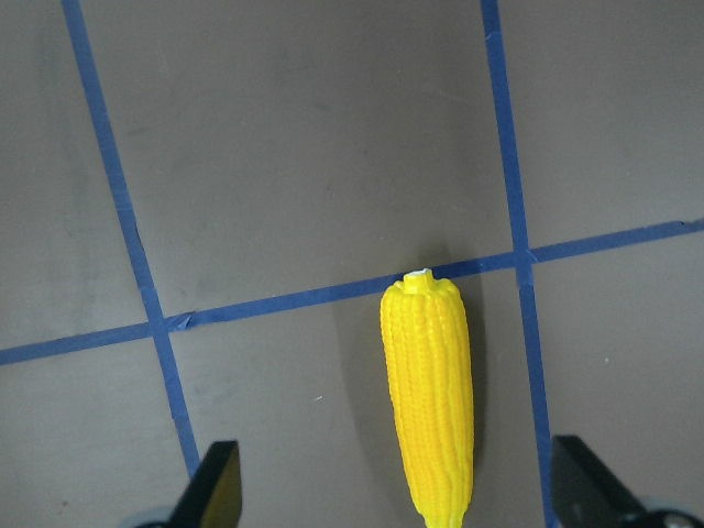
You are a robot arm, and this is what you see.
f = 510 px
Along the gripper's forward direction, how far do the fingertips have left to the corn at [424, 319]?
=> 5.1 inches.
left/right distance from the fingertips to the corn
=> Right: 1.0 inches.
Say whether I should move up or down, in my camera's view, to point at the corn.
=> Up.
